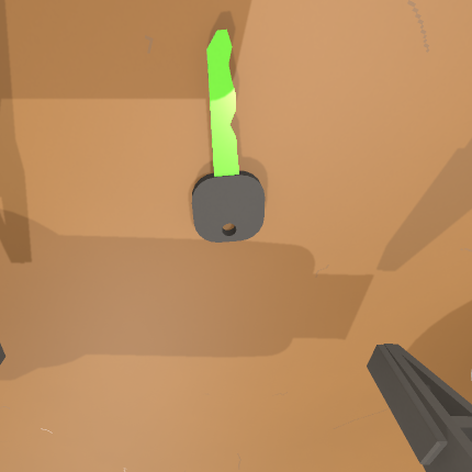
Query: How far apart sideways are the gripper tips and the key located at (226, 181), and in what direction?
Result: 1.0 centimeters right
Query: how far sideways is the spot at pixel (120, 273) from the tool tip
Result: 2.2 centimeters left
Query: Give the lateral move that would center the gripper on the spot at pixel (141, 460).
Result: 2.8 centimeters left
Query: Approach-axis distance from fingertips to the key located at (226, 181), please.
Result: approximately 1.5 centimeters
